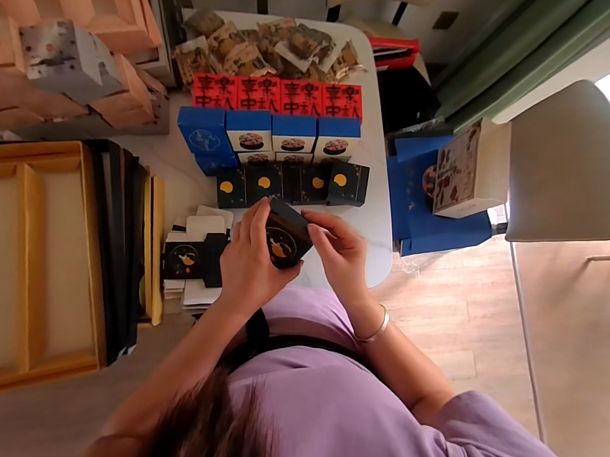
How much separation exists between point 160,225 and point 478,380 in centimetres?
159.7

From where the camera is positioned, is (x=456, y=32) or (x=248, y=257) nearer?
(x=248, y=257)

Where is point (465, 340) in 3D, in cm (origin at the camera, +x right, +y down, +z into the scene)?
(81.9, 57.4, 138.5)

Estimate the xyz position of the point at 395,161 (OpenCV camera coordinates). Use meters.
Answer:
(0.337, -0.251, 1.011)

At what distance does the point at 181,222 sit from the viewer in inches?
24.77

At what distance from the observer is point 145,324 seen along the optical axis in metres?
0.579

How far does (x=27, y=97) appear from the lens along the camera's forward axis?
469mm

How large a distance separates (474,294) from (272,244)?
4.642 ft

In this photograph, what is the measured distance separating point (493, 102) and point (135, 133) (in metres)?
1.372

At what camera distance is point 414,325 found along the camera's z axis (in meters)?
1.394

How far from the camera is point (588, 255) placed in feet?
4.797

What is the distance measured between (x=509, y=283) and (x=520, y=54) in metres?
1.047

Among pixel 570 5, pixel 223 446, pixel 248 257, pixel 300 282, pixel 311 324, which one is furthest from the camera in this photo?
pixel 570 5

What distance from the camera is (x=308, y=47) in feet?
2.160

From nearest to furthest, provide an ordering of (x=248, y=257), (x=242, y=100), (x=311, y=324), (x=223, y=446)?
(x=223, y=446) → (x=248, y=257) → (x=311, y=324) → (x=242, y=100)

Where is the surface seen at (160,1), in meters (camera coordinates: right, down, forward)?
(-0.354, -0.558, 0.667)

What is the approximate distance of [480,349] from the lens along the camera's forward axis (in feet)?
4.523

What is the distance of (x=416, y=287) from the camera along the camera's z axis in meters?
1.415

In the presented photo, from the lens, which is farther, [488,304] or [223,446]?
[488,304]

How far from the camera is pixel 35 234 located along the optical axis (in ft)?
1.539

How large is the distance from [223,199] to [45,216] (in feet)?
1.029

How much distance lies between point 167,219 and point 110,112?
24.5 cm

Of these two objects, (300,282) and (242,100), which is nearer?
(242,100)
